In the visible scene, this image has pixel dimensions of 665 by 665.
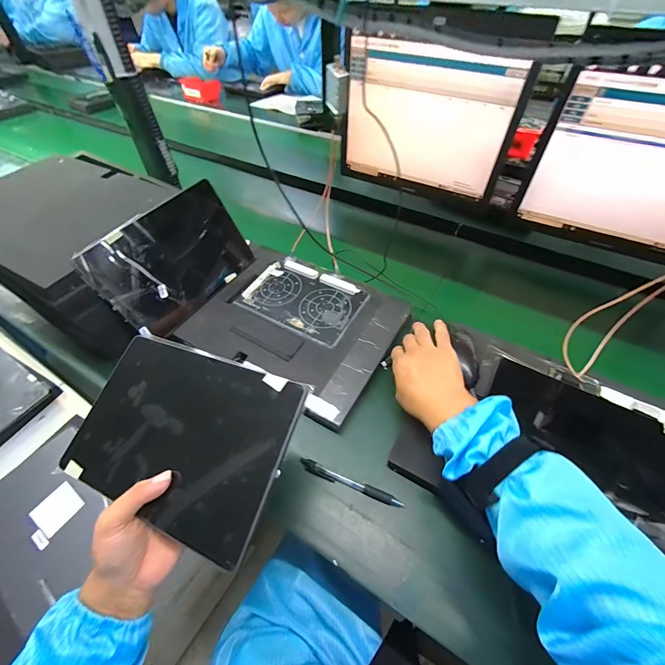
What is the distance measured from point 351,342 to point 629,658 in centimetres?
40.6

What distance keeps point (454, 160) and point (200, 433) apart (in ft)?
2.275

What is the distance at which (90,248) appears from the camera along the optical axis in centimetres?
45.6

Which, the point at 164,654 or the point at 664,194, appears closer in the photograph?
the point at 664,194

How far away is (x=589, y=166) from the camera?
58.2 centimetres

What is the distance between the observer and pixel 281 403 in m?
0.321

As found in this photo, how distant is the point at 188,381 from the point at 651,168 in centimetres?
78.7

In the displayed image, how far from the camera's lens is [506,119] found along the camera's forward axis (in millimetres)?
593

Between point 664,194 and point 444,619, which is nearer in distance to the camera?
point 444,619

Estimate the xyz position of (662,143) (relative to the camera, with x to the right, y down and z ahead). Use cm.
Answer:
(52.2, -29.8, 51.8)

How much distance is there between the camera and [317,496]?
41.4 cm

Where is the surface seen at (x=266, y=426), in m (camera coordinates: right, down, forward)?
(-0.063, 0.090, 0.314)

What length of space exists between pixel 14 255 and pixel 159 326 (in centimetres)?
24.5

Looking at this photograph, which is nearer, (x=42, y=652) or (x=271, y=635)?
(x=42, y=652)

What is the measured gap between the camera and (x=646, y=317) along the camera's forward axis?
609 millimetres

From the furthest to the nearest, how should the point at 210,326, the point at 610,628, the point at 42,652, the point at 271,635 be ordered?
the point at 210,326, the point at 271,635, the point at 42,652, the point at 610,628

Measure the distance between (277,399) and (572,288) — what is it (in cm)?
64.4

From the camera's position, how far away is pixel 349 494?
420 mm

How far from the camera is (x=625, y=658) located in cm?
22.1

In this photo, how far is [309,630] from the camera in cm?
43.2

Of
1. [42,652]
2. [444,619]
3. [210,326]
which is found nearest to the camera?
[42,652]

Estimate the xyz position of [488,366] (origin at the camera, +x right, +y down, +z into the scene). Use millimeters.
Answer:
(233, 50, 491)

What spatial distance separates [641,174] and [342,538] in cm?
74.7
